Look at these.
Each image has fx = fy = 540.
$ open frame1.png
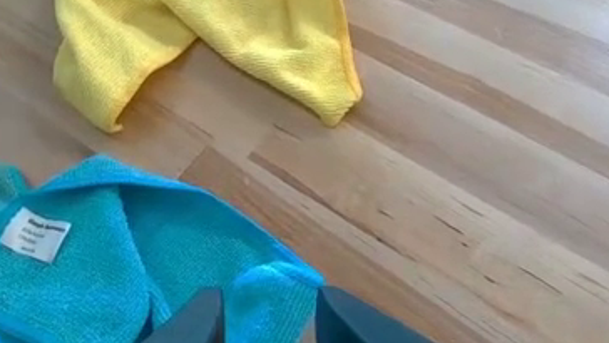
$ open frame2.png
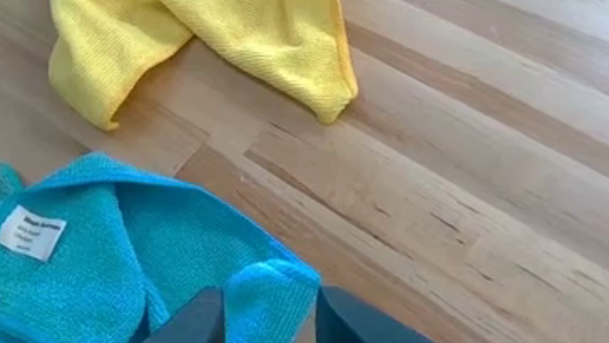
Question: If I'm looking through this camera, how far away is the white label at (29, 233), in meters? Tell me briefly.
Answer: In camera coordinates, the white label at (29, 233) has a depth of 0.252 m.

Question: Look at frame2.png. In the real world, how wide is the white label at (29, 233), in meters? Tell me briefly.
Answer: The real-world width of the white label at (29, 233) is close to 0.020 m.

